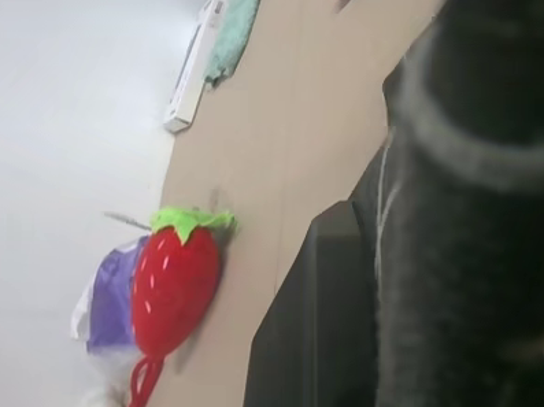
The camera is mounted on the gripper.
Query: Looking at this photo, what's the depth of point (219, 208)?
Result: 0.453 m, roughly.
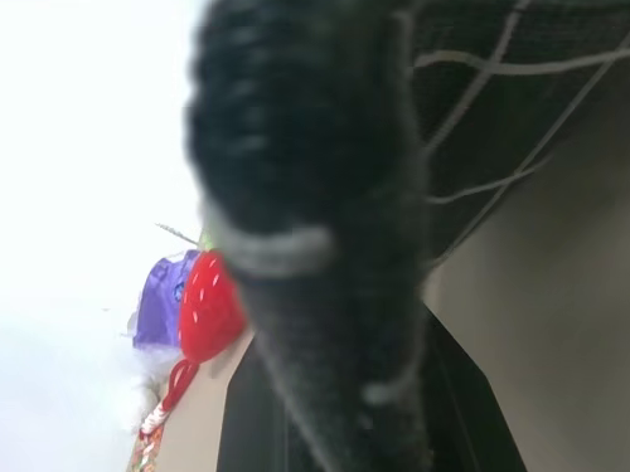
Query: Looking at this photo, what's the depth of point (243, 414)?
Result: 0.064 m, roughly.
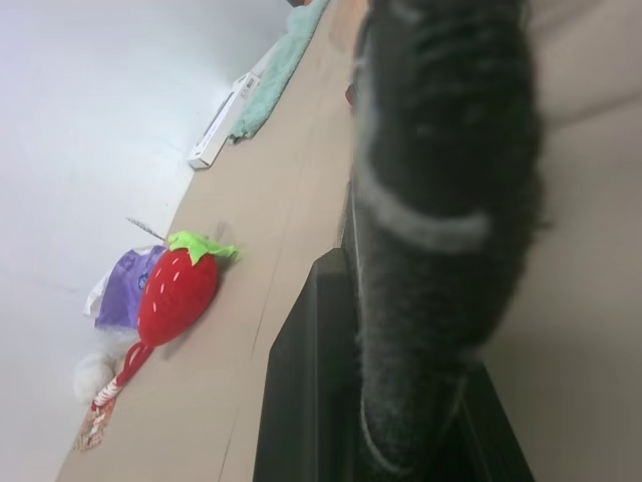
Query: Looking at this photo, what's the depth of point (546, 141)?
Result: 0.161 m, roughly.
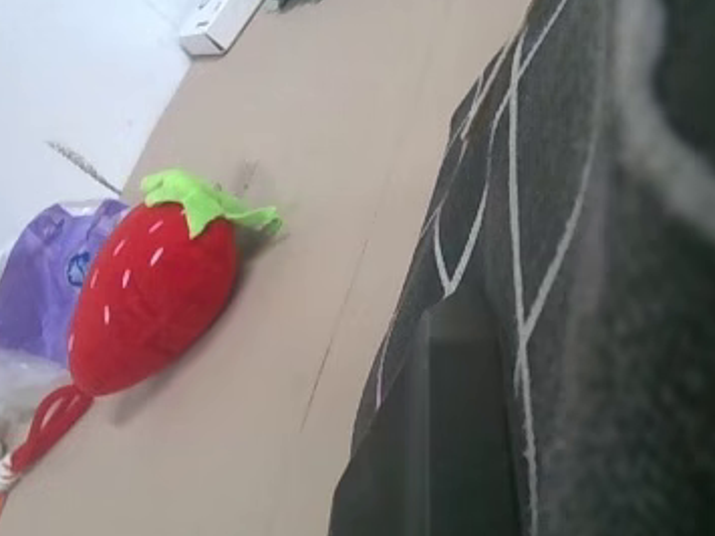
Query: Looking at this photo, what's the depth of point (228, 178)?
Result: 0.471 m, roughly.
